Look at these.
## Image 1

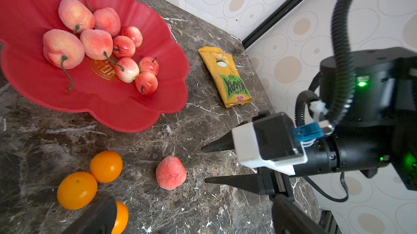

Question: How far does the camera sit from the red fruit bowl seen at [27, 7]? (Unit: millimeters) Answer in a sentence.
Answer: I'd estimate 190 mm.

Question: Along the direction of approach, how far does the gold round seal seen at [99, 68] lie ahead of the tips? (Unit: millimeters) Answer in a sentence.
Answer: It's 187 mm.

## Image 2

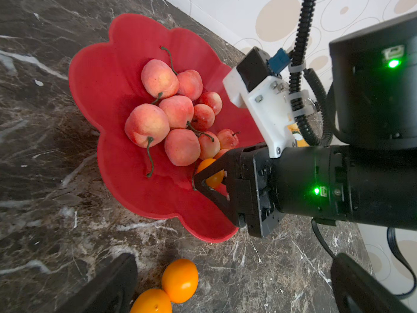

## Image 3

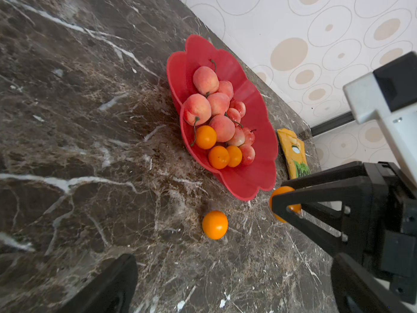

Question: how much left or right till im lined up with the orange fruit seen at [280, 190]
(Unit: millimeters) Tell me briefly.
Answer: 47 mm right, more or less.

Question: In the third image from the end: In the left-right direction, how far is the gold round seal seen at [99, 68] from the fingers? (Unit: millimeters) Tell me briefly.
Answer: Roughly 143 mm left.

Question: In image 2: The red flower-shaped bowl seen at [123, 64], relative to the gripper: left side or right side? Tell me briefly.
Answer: left

